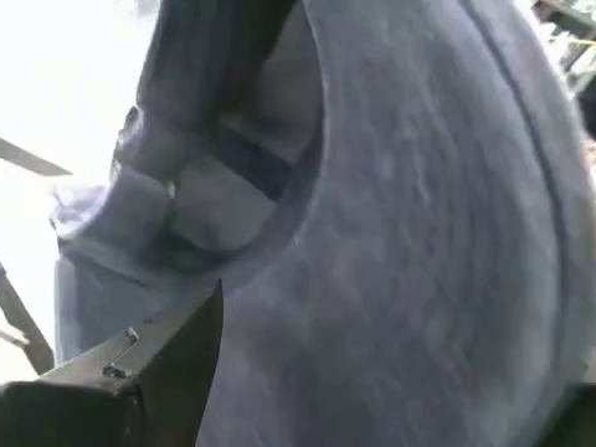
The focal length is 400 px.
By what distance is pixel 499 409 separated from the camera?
0.236 ft

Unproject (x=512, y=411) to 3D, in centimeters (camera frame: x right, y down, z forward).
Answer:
(3.7, 3.2, 6.9)

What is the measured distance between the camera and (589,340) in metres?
0.065

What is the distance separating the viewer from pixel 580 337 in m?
0.065

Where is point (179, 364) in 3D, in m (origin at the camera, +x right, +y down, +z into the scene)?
(-0.021, 0.025, 0.071)

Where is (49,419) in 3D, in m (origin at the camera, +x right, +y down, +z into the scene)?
(-0.024, 0.019, 0.038)

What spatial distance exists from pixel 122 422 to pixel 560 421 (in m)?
0.062

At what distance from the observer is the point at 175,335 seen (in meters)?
0.070

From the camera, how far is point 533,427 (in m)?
0.065

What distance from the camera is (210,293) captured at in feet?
0.302

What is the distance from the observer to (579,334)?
0.065 metres

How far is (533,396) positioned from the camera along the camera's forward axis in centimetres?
6.4

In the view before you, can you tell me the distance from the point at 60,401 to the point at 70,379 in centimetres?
1.8

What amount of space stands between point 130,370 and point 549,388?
63 millimetres

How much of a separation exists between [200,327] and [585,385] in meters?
0.066

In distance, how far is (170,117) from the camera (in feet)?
0.409
